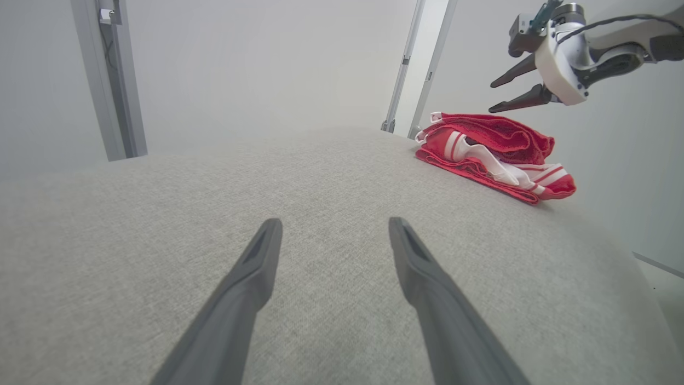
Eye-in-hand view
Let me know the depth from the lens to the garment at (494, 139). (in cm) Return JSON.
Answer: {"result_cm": 32.9}
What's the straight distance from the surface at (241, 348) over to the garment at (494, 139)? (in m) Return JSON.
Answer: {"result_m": 0.353}
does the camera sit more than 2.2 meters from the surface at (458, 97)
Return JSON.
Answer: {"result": false}
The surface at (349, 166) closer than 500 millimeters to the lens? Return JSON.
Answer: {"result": true}
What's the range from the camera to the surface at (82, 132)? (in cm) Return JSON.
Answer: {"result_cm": 41.7}
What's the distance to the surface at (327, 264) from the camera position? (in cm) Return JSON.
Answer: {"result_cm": 14.9}
